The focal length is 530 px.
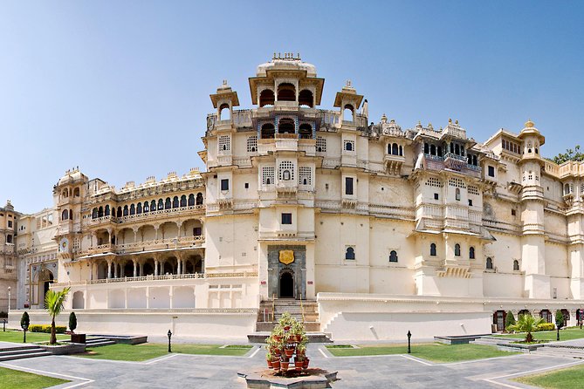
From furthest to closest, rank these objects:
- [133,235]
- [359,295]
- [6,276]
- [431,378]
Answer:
[6,276] → [133,235] → [359,295] → [431,378]

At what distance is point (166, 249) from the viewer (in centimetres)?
5412

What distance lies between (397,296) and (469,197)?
55.0 ft

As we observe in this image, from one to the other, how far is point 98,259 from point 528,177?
49.6m

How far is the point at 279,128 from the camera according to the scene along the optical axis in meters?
50.9

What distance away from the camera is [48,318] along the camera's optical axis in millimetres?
47844

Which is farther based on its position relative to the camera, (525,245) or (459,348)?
(525,245)

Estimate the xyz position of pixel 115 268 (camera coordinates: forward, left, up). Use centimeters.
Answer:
(5762, 1922, -804)

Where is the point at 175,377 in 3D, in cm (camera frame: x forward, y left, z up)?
(1969, 436, -681)

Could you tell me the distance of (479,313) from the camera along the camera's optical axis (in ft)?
138

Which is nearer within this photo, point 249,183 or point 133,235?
point 249,183

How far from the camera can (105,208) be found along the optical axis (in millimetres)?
59594

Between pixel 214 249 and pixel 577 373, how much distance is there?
34453 mm

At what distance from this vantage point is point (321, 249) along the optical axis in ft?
159

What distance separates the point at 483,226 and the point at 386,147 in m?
13.5

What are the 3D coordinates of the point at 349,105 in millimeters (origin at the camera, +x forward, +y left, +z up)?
(51812, -5646, 8768)

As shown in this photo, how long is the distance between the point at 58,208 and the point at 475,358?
2098 inches

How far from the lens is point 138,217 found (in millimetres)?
57156

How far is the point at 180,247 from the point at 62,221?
18.1 metres

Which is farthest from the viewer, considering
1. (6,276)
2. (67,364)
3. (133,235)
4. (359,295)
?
(6,276)

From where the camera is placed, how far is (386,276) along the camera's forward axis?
50031 millimetres

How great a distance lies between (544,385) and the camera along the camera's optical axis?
17.6m

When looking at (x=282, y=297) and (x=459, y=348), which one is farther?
(x=282, y=297)
